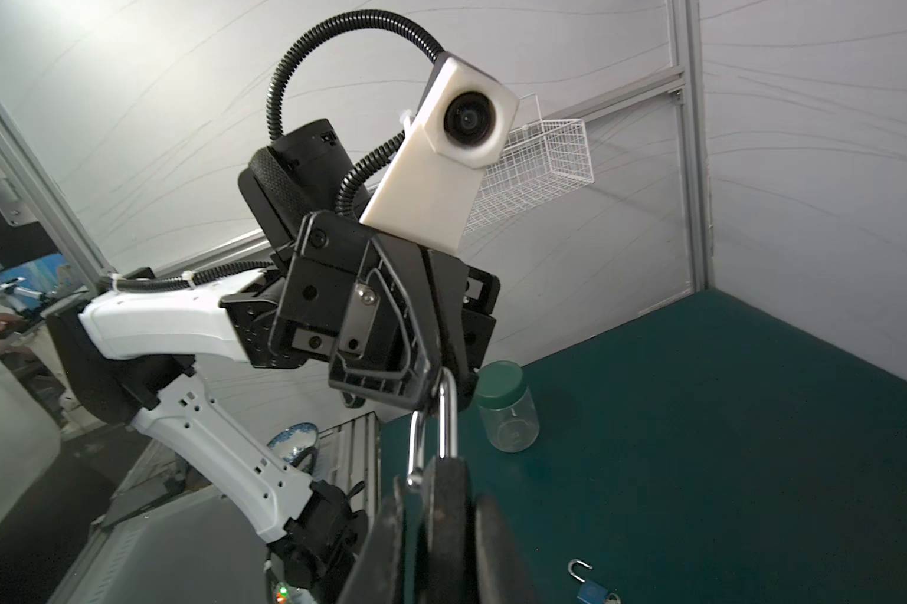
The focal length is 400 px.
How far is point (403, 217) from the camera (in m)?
0.183
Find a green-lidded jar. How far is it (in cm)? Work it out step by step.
Location: (504, 401)
Opposite edges: (481, 415), (532, 398)
Size in pixels = sqrt((532 - 481)^2 + (415 - 398)^2) = 54 px
Real size: about 7.9 cm
Distance = focal length * real size / size in pixels = 400 * 7.9 / 54 = 58.5 cm
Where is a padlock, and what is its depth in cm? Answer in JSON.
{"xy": [599, 600], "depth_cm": 41.1}
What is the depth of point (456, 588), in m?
0.068
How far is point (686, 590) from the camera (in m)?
0.404
